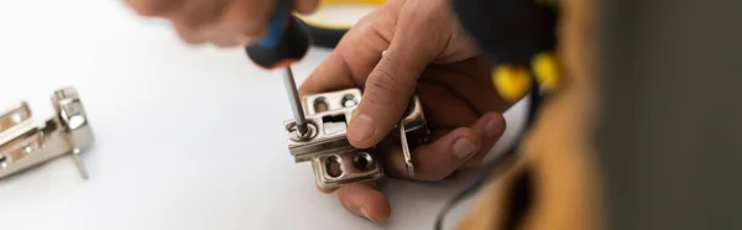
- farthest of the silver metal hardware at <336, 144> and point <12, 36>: point <12, 36>
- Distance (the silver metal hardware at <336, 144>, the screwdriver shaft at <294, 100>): 0.040 m
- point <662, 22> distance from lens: 0.365 m
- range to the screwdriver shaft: 0.634 m
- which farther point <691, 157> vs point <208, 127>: point <208, 127>
